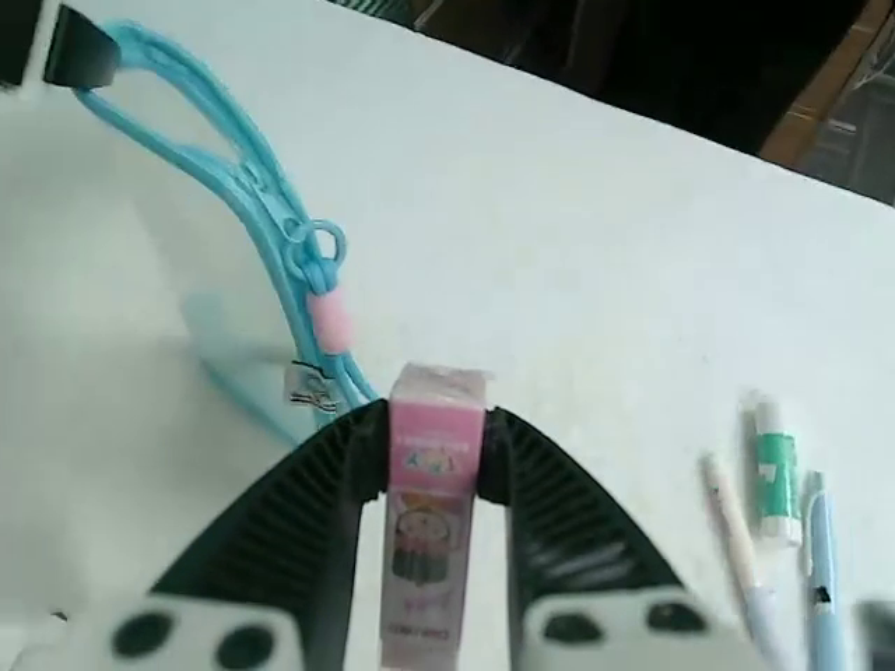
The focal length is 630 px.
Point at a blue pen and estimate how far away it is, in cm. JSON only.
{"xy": [825, 589], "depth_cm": 34.1}
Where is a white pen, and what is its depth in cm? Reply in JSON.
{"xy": [734, 552], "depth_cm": 34.9}
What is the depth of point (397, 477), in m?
0.130
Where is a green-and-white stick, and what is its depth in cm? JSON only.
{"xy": [772, 482], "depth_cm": 36.1}
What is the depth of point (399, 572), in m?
0.138
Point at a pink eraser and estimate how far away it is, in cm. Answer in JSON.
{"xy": [430, 537], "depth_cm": 13.4}
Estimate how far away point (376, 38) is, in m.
0.554
